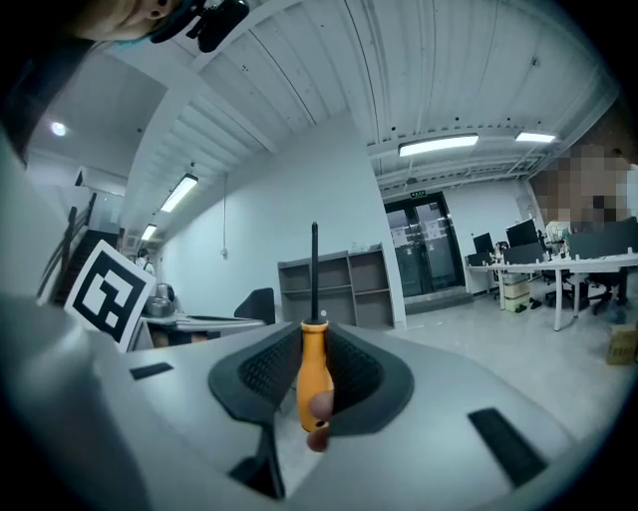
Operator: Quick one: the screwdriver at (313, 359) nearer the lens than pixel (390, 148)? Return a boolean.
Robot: true
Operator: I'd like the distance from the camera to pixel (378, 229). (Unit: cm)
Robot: approximately 111.8 cm
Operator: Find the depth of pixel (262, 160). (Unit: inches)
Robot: approximately 67.9 in
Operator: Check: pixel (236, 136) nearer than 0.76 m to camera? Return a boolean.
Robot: false
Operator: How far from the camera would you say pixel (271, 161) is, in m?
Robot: approximately 1.654 m
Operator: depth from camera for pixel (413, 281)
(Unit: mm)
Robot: approximately 3210 mm
